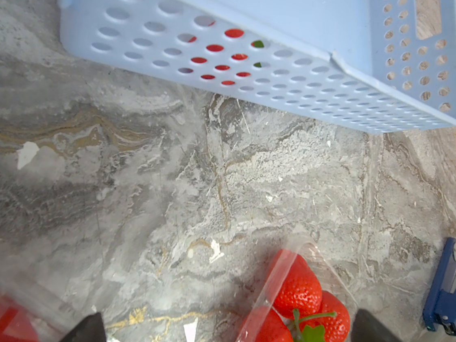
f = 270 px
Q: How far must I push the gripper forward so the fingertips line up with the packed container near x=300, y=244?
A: roughly 4.6 in
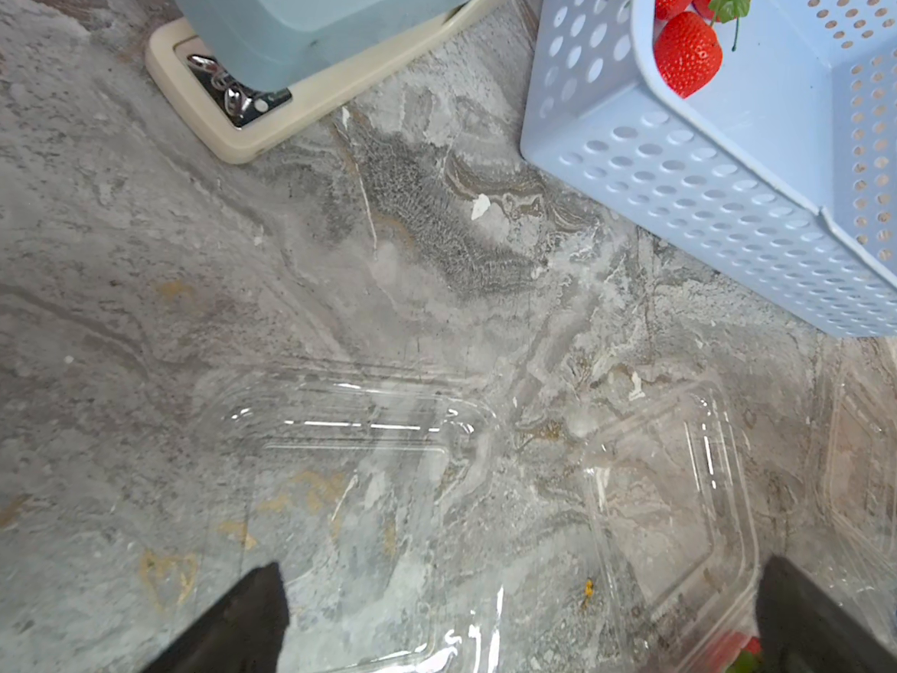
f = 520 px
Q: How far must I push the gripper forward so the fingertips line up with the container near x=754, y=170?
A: roughly 5.2 in
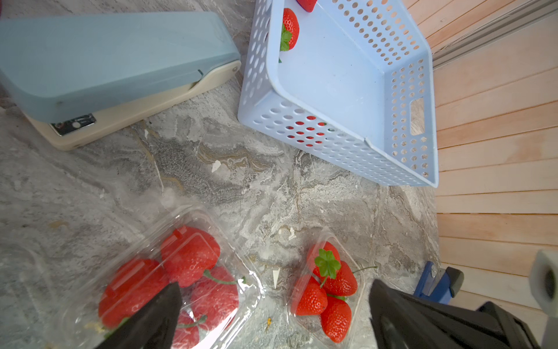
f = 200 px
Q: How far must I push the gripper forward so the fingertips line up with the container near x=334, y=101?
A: roughly 10.4 in
